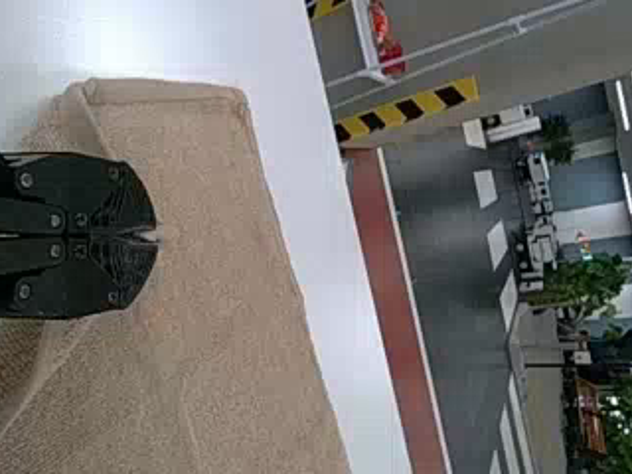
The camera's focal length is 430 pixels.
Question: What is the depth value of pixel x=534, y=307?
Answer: about 8.045m

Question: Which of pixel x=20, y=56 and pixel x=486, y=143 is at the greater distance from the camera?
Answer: pixel x=486, y=143

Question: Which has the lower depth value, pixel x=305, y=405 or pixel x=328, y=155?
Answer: pixel x=305, y=405

